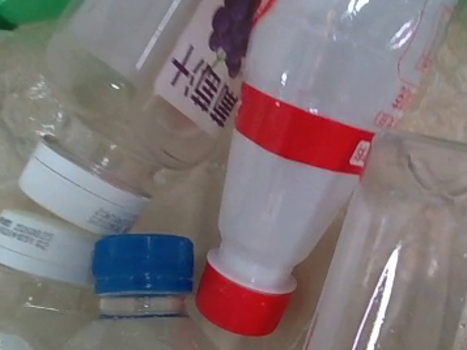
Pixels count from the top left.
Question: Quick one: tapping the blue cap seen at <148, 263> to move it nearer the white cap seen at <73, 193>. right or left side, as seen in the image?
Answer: Right.

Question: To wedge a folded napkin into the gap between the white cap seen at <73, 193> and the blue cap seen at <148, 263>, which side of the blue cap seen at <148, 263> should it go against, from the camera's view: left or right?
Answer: Left.

